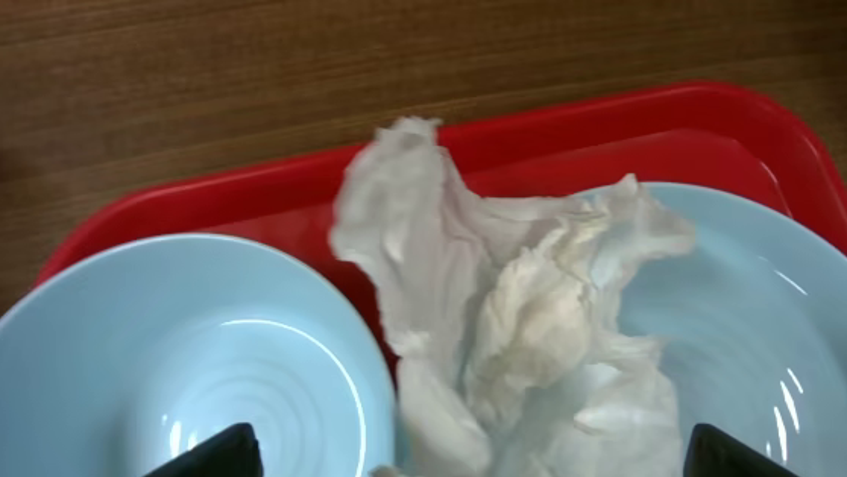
Find the gripper displacement, left-right and up-down in the camera view, that aligns it with the red tray located at (697,134). No need to be exact. Use a full sentence.
The alignment correction needed for the red tray located at (697,134) in the tool frame is 10 cm right and 3 cm up.
how far to the white tissue located at (488,331) from the fingertips
No need to be exact. Use a full sentence.
Measured at the fingertips, my distance to the white tissue located at (488,331) is 5 cm.
For this image, determine the depth of the red tray located at (697,134). No need to be exact. Use a full sentence.
The camera depth at the red tray located at (697,134) is 21 cm.
